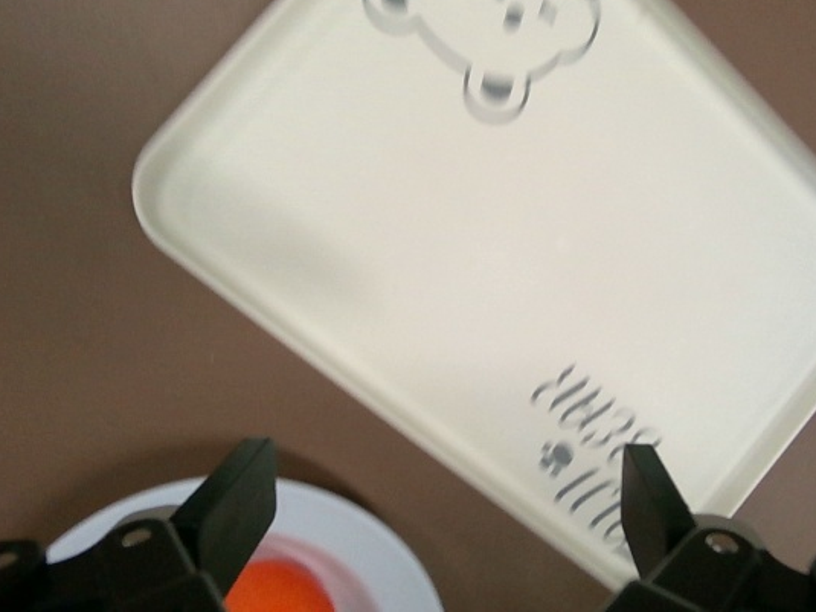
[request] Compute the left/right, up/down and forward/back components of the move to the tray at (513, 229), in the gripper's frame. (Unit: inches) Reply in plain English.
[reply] Measured from the fingertips in the end effector's frame, the tray at (513, 229) lies 1.0 inches to the right, 2.4 inches up and 6.4 inches forward.
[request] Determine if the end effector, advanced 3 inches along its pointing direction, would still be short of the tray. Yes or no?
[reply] yes
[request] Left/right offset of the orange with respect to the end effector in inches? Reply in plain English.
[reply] The side offset from the fingertips to the orange works out to 3.9 inches to the left.
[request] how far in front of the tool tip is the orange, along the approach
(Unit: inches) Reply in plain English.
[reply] For the fingertips to be even with the orange, the arm must advance 5.0 inches.
